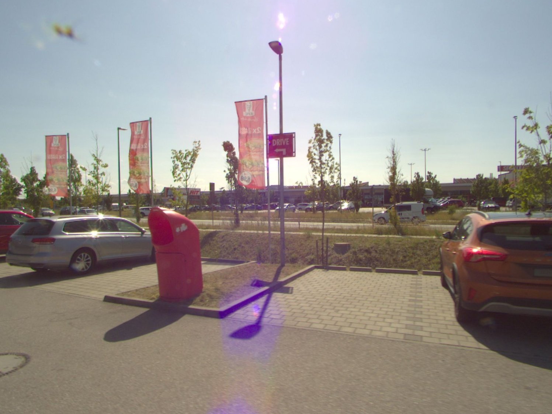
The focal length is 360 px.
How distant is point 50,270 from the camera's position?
9464 millimetres

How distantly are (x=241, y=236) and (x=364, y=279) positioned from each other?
1238cm

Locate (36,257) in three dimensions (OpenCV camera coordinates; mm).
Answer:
(-5496, 1125, 8059)

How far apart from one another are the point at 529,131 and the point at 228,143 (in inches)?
736

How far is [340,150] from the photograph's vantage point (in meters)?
50.6

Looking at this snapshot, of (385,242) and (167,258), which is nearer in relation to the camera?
(167,258)

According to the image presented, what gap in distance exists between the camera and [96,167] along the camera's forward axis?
20.8m

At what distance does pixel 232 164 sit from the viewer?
26.8 metres

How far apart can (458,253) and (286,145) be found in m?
5.84

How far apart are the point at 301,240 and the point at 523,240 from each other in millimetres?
13881

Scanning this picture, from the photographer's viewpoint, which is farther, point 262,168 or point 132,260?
point 262,168

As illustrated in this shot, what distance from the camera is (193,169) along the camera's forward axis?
17.7 metres

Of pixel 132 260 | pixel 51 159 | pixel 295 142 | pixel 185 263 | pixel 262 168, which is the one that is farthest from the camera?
pixel 51 159

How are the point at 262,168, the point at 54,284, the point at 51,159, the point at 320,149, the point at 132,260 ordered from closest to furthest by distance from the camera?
the point at 54,284, the point at 132,260, the point at 320,149, the point at 262,168, the point at 51,159

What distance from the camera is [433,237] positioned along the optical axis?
19.5m

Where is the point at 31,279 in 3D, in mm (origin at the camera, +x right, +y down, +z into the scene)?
(-5770, 1632, 8262)

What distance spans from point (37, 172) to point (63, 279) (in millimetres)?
21105

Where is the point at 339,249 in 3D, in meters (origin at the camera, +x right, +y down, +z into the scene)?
(2.83, 1.82, 16.28)

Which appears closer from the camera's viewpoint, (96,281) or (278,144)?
(96,281)

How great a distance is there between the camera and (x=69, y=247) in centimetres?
853

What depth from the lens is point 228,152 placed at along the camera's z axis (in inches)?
1042

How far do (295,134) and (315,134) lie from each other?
13.1 feet

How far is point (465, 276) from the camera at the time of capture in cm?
477
